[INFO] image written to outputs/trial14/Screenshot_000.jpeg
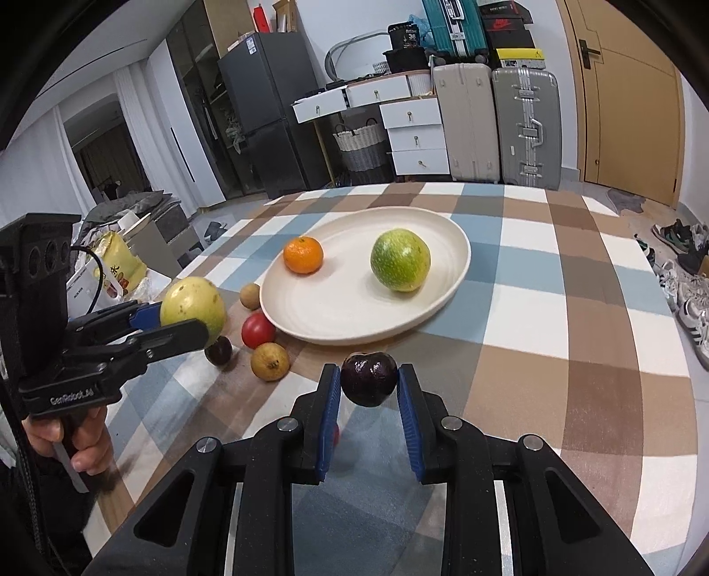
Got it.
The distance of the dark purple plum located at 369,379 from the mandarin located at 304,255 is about 20.1 cm.
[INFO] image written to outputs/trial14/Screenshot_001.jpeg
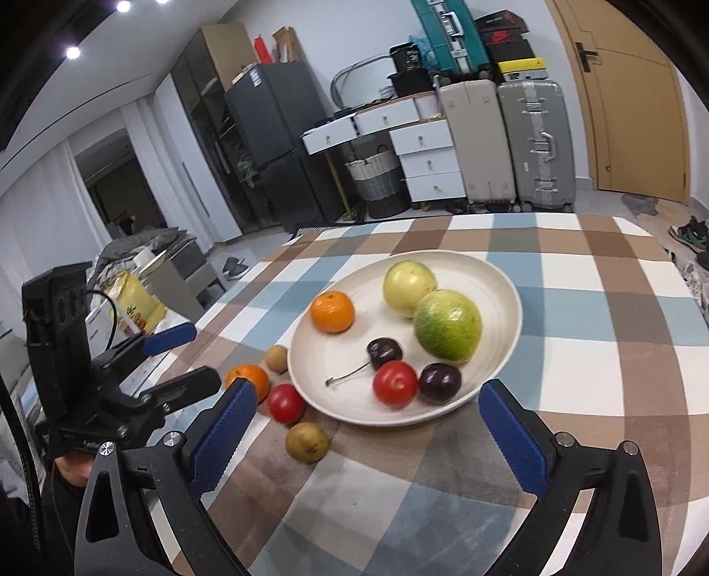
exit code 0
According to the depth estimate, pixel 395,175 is 179.8 cm from the camera.
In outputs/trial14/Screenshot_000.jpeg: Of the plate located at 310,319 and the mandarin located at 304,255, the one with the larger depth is the mandarin.
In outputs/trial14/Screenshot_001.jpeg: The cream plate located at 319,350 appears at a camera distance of 26.4 cm.
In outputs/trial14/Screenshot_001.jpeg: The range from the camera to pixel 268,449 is 19.6 cm.
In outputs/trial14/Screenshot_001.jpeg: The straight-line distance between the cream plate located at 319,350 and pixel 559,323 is 22.9 cm.
